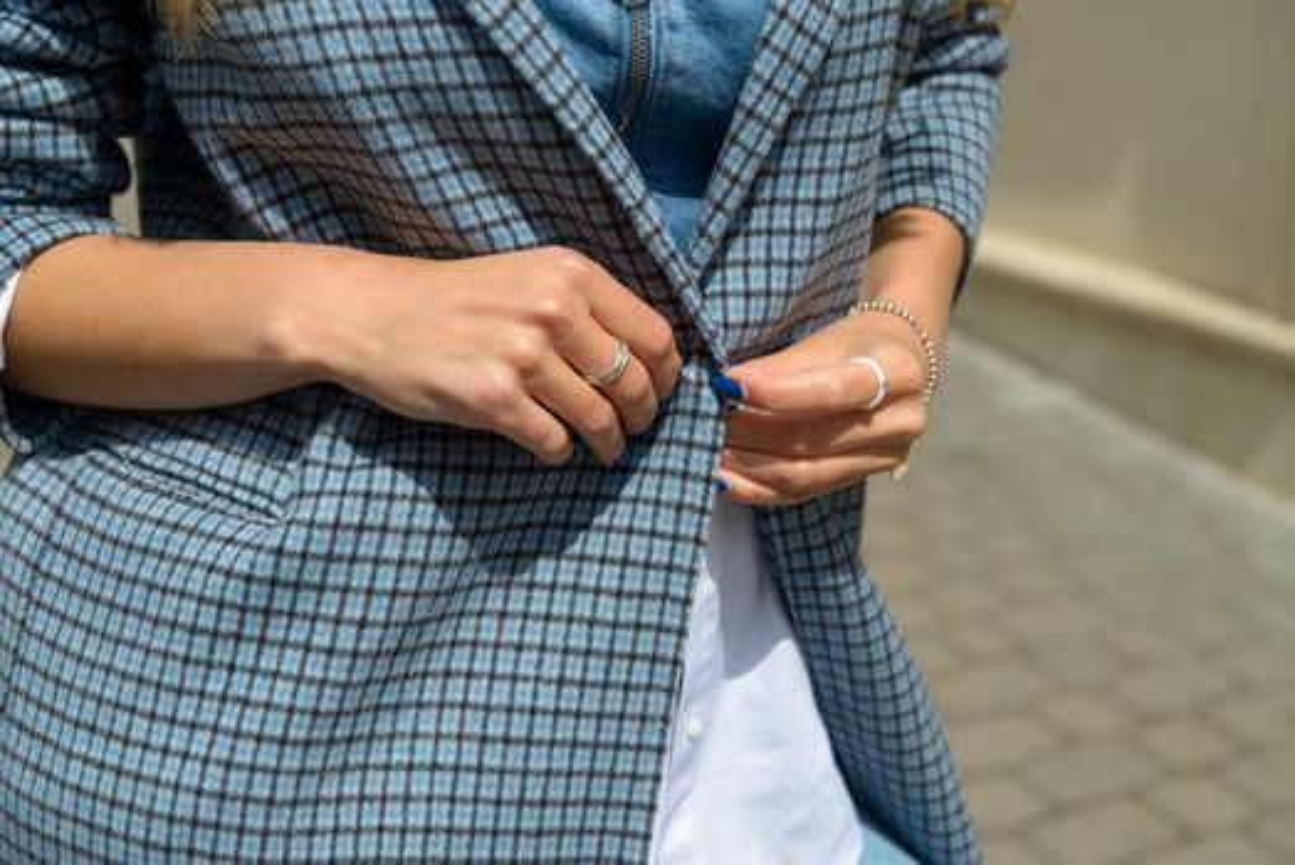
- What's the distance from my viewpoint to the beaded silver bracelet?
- 111.4cm
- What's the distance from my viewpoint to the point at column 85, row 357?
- 100.4cm
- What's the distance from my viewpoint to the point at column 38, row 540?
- 100.8cm
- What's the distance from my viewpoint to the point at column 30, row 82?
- 98.0cm
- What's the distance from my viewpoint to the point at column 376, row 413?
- 98.4cm
